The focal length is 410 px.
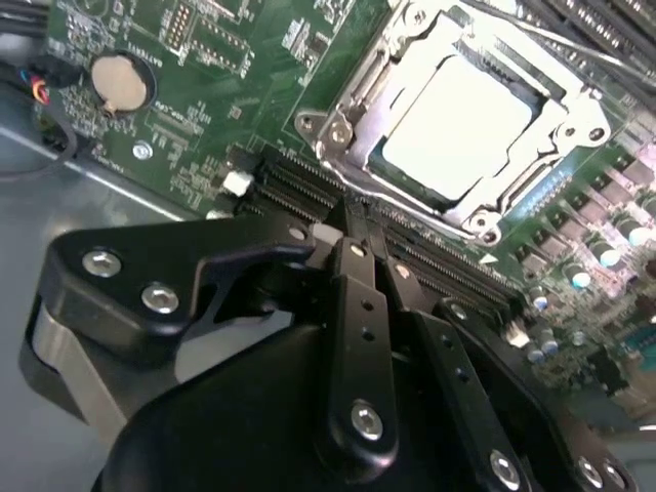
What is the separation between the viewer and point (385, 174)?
0.538ft

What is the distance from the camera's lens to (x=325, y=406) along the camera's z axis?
6.3cm

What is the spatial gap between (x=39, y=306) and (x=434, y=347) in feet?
0.251

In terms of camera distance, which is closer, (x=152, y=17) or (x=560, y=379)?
(x=152, y=17)

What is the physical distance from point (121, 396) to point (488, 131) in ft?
0.456

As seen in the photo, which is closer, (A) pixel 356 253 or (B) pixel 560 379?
(A) pixel 356 253

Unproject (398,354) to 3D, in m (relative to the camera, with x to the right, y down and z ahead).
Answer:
(0.017, 0.026, 0.094)

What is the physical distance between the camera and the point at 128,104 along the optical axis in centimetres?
15.1

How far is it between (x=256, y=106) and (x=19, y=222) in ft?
0.311

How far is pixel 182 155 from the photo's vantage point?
0.168 metres

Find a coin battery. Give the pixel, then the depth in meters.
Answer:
(122, 82), 0.147 meters

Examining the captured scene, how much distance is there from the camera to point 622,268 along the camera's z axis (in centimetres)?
18.4

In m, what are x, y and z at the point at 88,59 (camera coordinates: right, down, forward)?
(-0.088, -0.068, 0.149)

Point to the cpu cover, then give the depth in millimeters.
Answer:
[354,109], 147 millimeters

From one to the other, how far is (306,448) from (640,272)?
193 mm

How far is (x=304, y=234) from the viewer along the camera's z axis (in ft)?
0.373

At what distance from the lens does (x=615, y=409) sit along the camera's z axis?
0.206 m

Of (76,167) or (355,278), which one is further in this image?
(76,167)

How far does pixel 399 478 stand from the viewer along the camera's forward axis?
0.063 meters
